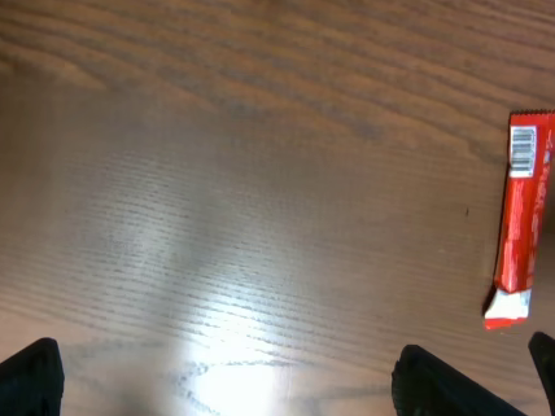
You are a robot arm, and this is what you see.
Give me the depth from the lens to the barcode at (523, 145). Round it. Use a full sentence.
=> The camera sees the barcode at (523, 145) at a depth of 11 in.
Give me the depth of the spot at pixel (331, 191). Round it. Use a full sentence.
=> The camera sees the spot at pixel (331, 191) at a depth of 12 in.
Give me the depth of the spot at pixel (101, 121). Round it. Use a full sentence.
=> The camera sees the spot at pixel (101, 121) at a depth of 11 in.
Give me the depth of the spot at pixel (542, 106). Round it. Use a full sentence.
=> The camera sees the spot at pixel (542, 106) at a depth of 11 in.
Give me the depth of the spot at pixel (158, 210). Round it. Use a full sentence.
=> The camera sees the spot at pixel (158, 210) at a depth of 11 in.
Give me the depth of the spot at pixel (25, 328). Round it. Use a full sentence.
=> The camera sees the spot at pixel (25, 328) at a depth of 12 in.
